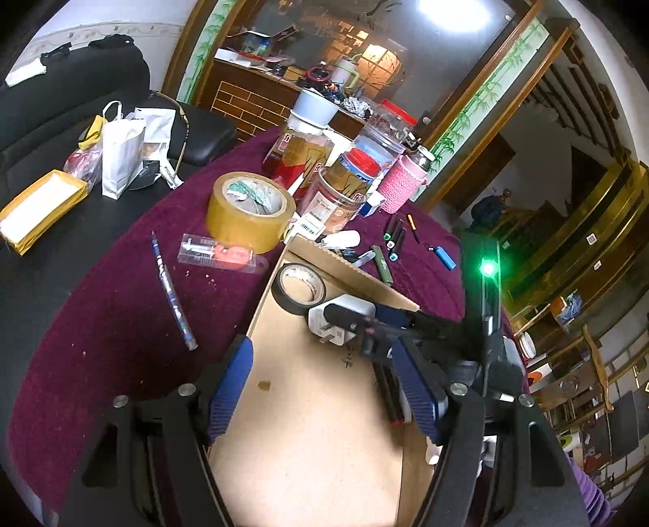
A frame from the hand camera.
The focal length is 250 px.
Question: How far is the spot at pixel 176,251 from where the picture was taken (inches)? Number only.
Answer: 9.3

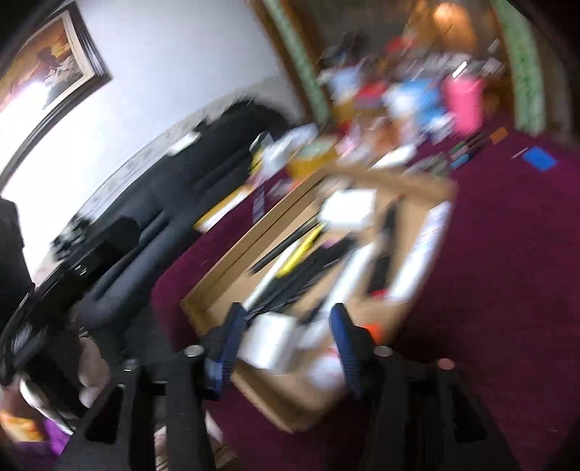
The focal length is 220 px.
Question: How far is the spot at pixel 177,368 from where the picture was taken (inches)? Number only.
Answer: 2.5

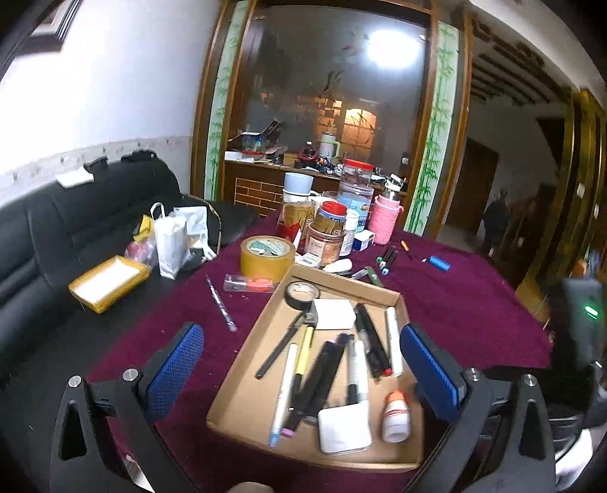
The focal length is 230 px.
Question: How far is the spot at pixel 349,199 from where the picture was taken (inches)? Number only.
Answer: 24.0

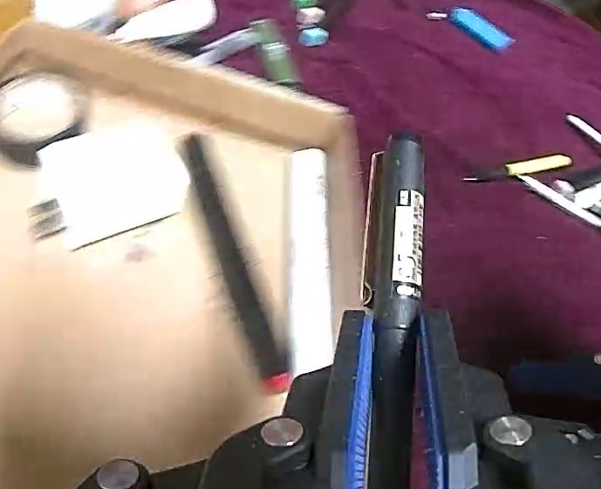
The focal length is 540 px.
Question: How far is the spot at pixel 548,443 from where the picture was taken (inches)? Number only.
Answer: 2.9

